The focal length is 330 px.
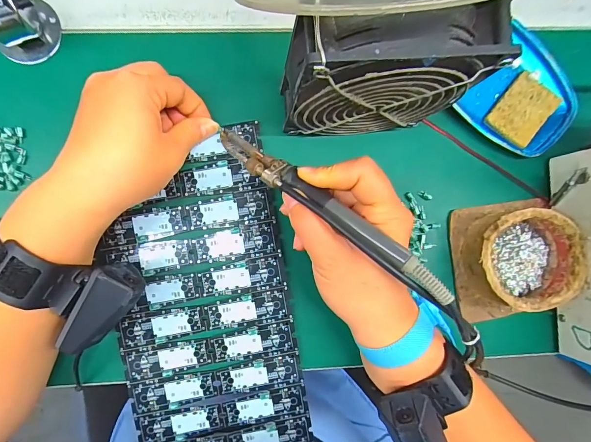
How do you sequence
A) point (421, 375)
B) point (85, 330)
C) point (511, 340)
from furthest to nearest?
point (511, 340) > point (421, 375) > point (85, 330)

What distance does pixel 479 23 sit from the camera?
0.680 feet

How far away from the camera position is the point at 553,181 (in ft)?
1.041

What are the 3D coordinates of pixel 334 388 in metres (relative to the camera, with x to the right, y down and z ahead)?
(0.051, 0.231, 0.445)

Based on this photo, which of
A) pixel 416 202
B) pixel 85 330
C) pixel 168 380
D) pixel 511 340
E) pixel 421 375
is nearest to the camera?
pixel 85 330

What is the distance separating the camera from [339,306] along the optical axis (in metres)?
0.232

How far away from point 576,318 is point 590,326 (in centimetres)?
1.3

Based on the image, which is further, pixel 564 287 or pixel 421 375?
pixel 564 287

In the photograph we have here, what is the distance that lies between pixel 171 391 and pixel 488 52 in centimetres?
32.3

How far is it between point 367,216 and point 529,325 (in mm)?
230

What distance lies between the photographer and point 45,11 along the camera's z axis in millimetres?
272

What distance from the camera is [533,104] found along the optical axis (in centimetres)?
32.3

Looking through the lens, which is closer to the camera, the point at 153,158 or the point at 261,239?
the point at 153,158

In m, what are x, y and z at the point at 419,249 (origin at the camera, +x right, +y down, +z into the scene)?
(0.109, 0.026, 0.304)

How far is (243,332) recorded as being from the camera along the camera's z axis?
0.277 meters

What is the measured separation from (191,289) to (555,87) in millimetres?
371

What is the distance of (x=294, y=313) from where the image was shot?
0.290 m

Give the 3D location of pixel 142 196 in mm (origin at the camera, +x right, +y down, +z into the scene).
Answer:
(-109, -17, 225)

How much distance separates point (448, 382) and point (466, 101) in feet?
0.790

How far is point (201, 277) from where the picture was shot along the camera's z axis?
27.2cm

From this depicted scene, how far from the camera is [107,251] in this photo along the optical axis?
0.262m

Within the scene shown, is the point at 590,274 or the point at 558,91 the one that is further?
the point at 558,91

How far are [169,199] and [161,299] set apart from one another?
8.5 cm
